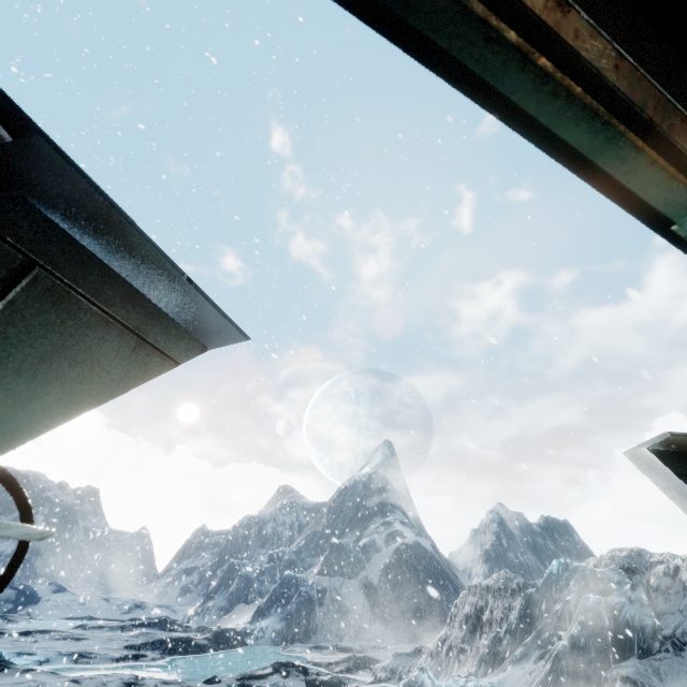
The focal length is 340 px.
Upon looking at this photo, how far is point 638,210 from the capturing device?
756 mm

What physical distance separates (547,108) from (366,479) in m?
75.5

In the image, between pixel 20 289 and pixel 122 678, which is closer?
pixel 20 289

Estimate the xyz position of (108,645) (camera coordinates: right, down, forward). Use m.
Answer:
(-16.41, 21.14, 24.03)

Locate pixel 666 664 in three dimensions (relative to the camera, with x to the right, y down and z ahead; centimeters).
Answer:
(955, 952, 1017)

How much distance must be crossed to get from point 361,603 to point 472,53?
47.3 m

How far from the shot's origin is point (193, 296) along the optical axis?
1005 mm

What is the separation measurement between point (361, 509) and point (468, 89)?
228 ft

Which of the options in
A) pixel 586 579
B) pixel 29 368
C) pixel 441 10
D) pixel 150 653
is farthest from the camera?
pixel 150 653

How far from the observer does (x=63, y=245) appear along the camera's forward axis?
83 cm

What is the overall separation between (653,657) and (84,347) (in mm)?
17078

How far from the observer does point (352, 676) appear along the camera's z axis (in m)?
19.6

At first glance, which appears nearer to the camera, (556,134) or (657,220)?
(556,134)

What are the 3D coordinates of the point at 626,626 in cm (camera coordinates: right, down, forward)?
(947, 947, 1150)

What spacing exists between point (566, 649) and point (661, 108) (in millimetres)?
16401

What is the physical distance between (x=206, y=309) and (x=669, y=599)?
19.7 meters

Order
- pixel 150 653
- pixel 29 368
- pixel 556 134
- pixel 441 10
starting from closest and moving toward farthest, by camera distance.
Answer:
pixel 441 10 → pixel 556 134 → pixel 29 368 → pixel 150 653

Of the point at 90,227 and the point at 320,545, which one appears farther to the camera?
the point at 320,545

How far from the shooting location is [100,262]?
2.96ft

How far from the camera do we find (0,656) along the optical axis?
55.1 ft

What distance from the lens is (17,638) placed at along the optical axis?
961 inches

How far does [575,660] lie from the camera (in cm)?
1105

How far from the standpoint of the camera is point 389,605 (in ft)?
123
